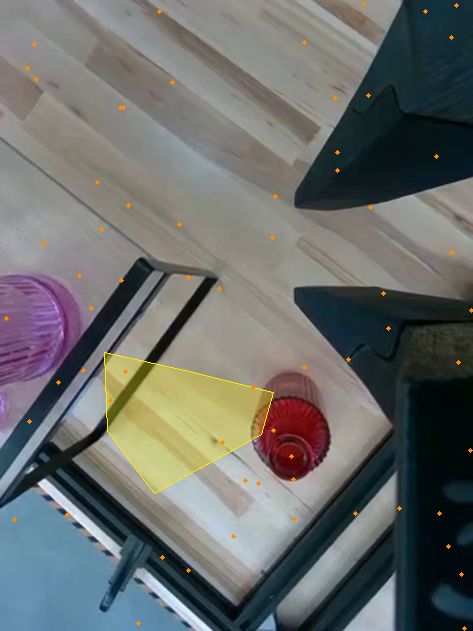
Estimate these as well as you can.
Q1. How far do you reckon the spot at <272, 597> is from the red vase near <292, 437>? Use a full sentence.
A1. The actual distance between the spot at <272, 597> and the red vase near <292, 437> is close to 0.206 m.

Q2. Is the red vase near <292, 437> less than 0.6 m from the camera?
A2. Yes

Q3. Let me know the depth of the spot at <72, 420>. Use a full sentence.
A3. The distance from the camera to the spot at <72, 420> is 0.439 m.

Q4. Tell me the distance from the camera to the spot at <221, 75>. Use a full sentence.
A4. In camera coordinates, the spot at <221, 75> has a depth of 0.388 m.

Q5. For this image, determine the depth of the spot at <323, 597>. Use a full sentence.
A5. In this image, the depth of the spot at <323, 597> is roughly 0.413 m.

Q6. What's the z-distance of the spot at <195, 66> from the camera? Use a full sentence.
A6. The spot at <195, 66> has a depth from the camera of 0.391 m.

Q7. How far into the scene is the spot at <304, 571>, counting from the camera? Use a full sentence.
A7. In this image, the depth of the spot at <304, 571> is roughly 0.397 m.

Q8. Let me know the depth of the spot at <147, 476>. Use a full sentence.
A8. Seen from the camera, the spot at <147, 476> lies at a depth of 0.432 m.

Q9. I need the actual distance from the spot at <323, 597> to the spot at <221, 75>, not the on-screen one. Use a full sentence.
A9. Taking depth into account, the spot at <323, 597> and the spot at <221, 75> are 0.500 m apart.

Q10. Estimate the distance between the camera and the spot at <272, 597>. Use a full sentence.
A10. The distance from the camera to the spot at <272, 597> is 0.403 m.

